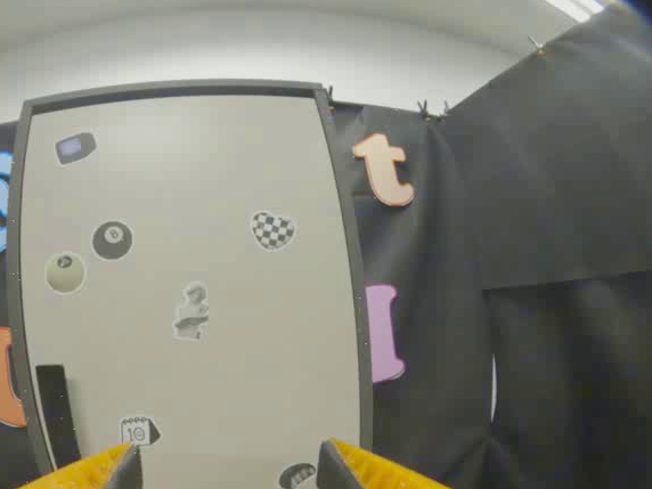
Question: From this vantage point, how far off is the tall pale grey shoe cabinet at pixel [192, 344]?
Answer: ~0.367 meters

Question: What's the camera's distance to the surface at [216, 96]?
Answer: ~0.451 meters

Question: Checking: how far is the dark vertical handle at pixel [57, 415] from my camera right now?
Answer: ~0.271 meters

